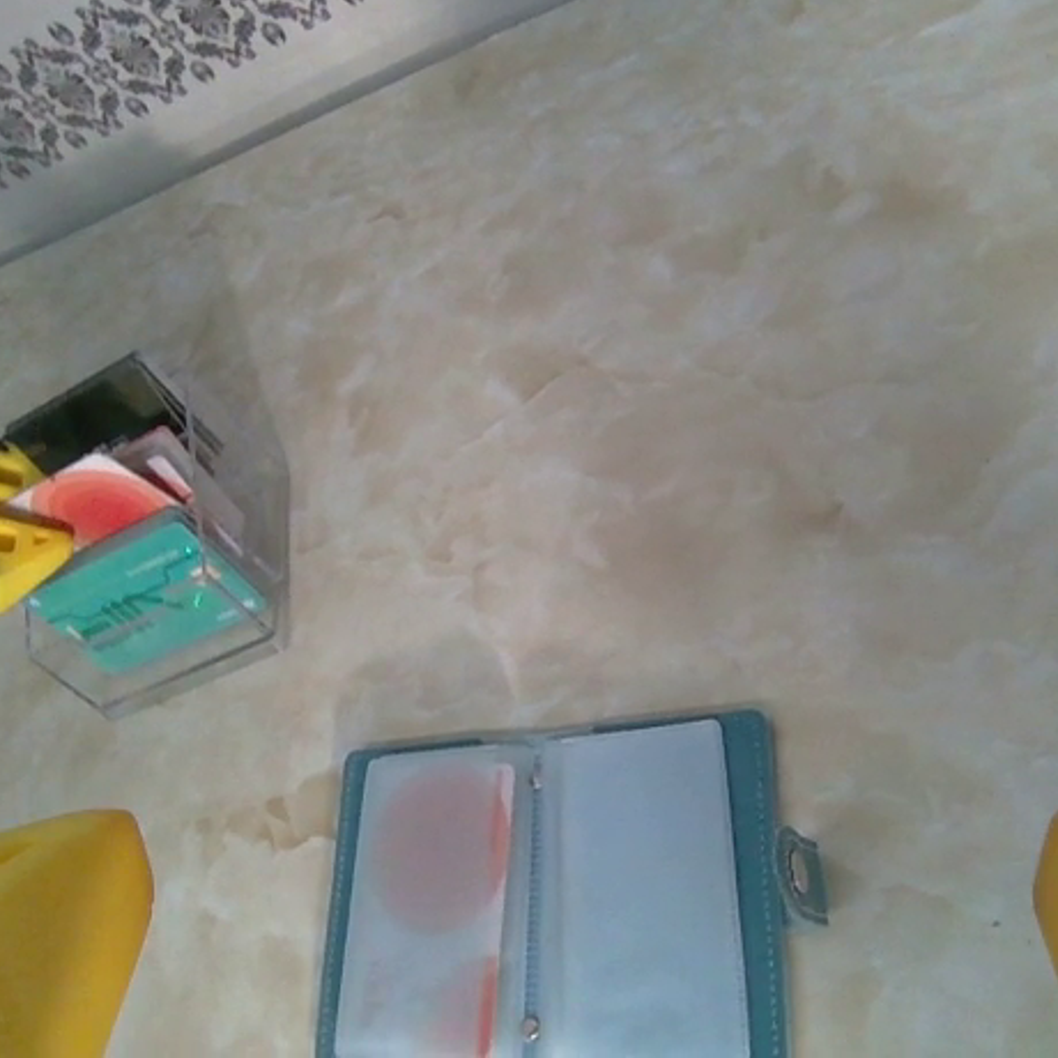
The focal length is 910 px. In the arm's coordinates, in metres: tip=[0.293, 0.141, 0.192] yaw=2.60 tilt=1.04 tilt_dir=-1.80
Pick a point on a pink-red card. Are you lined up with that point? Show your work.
Pink-red card: at (431, 865)
Spot straight below the gripper: (908, 954)
Error right in the picture ≈ -0.146 m
Error up in the picture ≈ 0.031 m
Picture right, in the arm's axes = (cos(yaw), sin(yaw)) = (cos(2.60), sin(2.60)) = (-0.857, 0.516)
Picture up, in the arm's axes = (-sin(yaw), cos(yaw)) = (-0.516, -0.857)
Move = error right × picture right + error up × picture up = -0.146 × (-0.857, 0.516) + 0.031 × (-0.516, -0.857) = (0.109, -0.102) m
Goal = tip + move = (0.293, 0.141) + (0.109, -0.102) = (0.402, 0.039) m
Length of the move = √(0.109² + (-0.102)²) = 0.149 m
Lined up (within 0.02 m)? 0.149 ≥ 0.02, so no
